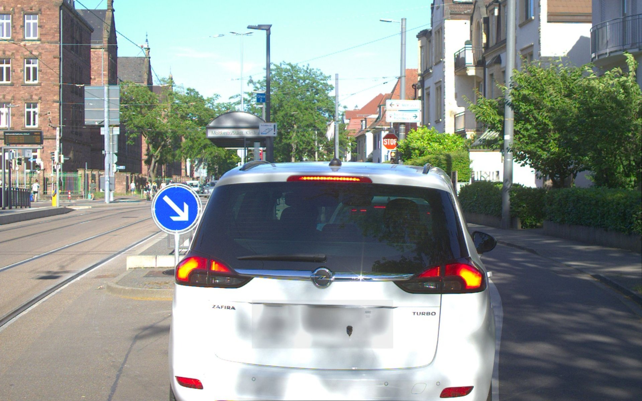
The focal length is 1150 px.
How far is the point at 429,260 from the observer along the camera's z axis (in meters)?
5.81

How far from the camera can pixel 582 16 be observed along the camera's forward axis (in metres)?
49.5

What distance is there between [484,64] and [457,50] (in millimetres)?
3555

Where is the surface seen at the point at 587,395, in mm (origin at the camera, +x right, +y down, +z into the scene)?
(1998, 1476, 8530)

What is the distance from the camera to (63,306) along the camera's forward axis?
13.8m

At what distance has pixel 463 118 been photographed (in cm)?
6682

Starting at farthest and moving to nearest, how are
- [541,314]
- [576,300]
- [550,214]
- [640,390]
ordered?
[550,214] → [576,300] → [541,314] → [640,390]

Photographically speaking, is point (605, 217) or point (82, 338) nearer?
point (82, 338)

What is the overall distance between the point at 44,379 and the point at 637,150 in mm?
22223

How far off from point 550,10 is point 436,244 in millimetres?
45483

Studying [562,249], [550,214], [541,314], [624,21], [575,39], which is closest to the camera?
[541,314]

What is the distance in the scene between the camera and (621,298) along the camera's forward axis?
1563 cm

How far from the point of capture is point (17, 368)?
30.5ft

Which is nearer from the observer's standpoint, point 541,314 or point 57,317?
point 57,317

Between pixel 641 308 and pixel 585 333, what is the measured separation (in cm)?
280

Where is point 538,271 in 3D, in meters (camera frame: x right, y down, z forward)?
(3.86, 1.30, 20.13)

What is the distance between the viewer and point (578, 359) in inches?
412

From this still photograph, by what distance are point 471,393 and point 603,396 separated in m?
3.07

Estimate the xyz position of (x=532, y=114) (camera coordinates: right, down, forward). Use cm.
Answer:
(646, -247, 3471)

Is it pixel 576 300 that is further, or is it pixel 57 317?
pixel 576 300

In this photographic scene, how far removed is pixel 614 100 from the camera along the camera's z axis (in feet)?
92.7

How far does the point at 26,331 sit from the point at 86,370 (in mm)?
2567

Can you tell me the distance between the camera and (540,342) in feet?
37.3
